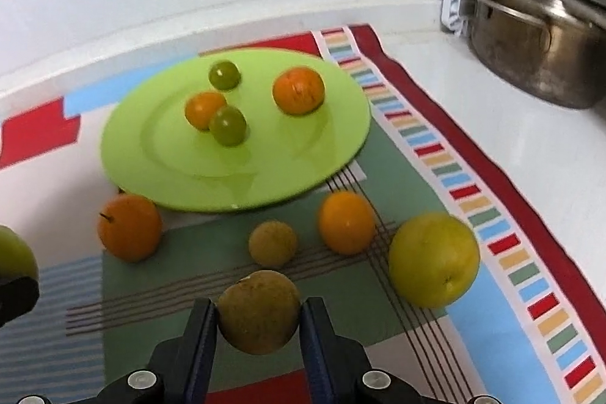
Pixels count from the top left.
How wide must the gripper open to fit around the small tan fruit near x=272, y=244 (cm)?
About 2.8 cm.
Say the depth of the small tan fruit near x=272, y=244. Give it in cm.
About 20.3 cm.
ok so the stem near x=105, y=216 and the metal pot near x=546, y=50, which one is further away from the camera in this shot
The metal pot.
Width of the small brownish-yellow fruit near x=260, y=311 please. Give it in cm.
About 2.8 cm.
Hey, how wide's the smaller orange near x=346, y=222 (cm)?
About 3.4 cm.
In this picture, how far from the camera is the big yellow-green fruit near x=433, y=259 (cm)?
About 16.1 cm.
